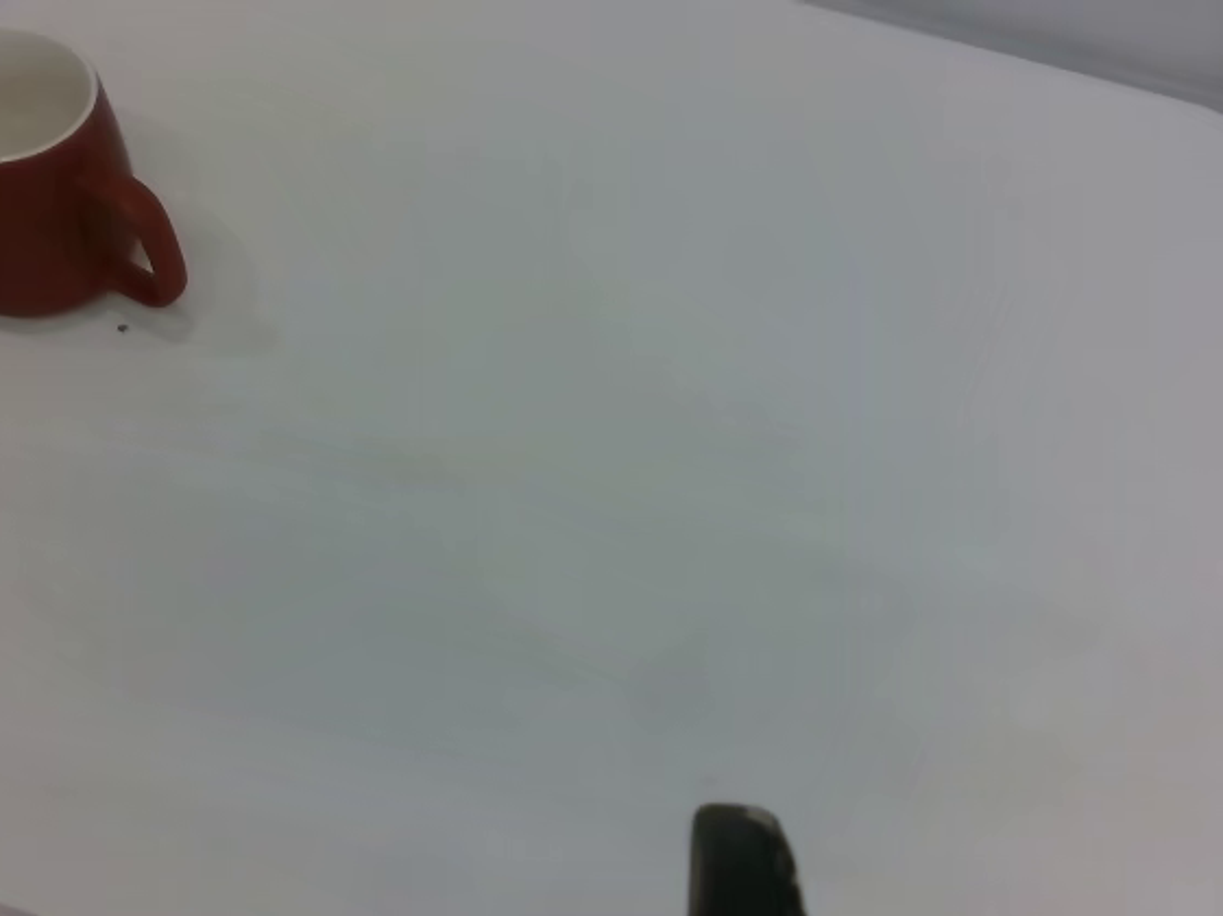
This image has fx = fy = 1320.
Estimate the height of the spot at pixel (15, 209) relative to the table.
~66 mm
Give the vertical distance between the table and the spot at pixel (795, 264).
~0 mm
